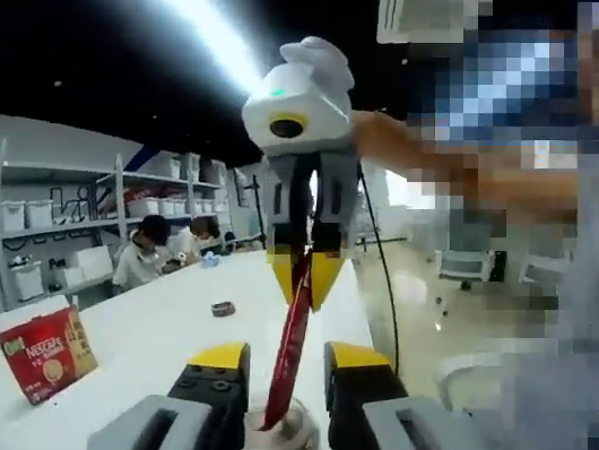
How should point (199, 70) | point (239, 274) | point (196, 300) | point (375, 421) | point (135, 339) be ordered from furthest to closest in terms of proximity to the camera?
point (199, 70) → point (239, 274) → point (196, 300) → point (135, 339) → point (375, 421)

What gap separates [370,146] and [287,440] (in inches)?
10.40

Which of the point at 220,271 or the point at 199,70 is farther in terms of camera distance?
the point at 199,70

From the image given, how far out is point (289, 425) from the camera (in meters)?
0.115

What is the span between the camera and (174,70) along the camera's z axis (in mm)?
1793

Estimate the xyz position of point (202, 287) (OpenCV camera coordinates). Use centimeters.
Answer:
(-46.2, 29.7, 105.1)

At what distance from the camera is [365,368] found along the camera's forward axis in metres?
0.078

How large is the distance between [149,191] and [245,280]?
2.949m

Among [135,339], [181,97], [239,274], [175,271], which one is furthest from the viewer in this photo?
[181,97]

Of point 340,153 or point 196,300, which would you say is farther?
point 196,300

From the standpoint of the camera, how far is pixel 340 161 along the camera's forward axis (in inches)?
6.95

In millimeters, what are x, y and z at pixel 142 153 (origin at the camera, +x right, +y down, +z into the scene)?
(-2465, -1165, 3077)

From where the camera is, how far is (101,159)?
2.230m

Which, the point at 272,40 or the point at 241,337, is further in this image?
the point at 272,40

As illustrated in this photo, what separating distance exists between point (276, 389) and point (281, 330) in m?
0.483

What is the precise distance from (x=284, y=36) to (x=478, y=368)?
2.495 metres

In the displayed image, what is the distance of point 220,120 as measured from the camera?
10.762 ft

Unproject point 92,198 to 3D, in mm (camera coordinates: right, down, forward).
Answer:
(-2498, -355, 2062)

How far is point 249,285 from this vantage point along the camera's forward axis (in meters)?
1.014

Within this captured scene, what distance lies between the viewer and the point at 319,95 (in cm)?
12.7

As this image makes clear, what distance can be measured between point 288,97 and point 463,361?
590 millimetres

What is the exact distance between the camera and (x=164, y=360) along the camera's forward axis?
425 mm

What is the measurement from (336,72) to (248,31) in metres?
2.174
